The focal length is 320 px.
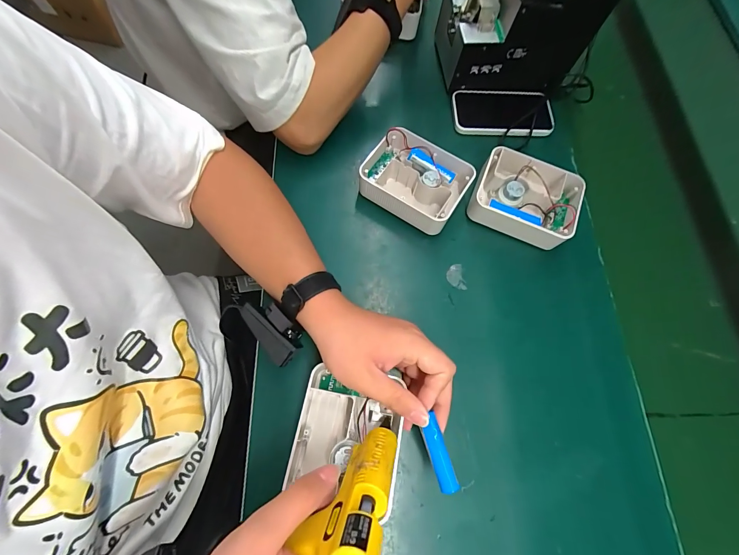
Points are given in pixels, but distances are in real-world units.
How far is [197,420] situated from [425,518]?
26.2 centimetres

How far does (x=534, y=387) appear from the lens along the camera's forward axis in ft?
1.218

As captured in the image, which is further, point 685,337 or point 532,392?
point 685,337

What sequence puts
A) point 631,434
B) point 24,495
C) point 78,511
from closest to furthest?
point 24,495 < point 78,511 < point 631,434

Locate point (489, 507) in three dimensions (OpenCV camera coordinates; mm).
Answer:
(123, 235, 331)

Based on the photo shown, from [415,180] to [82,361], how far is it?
0.377m

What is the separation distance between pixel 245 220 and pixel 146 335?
15.3 cm

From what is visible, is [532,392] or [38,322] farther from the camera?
[532,392]

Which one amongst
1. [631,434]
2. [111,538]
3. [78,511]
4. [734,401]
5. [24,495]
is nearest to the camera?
[24,495]

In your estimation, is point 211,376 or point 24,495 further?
point 211,376

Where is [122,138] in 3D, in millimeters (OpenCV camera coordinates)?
(-204, -115, 267)

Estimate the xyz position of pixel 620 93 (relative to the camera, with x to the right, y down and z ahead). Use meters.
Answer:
(0.414, -0.303, 0.533)

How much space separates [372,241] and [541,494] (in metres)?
0.335

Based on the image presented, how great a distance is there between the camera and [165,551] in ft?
0.776

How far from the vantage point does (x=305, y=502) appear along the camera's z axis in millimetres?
224

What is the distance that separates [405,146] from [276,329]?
0.288 m

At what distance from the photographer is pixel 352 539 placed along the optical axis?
0.194 metres

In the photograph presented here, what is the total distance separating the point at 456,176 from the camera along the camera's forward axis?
1.418 ft

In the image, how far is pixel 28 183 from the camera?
0.674ft

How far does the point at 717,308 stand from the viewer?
440mm

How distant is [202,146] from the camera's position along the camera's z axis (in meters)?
0.345

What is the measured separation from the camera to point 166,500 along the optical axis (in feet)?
1.115

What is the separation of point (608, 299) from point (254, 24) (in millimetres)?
517
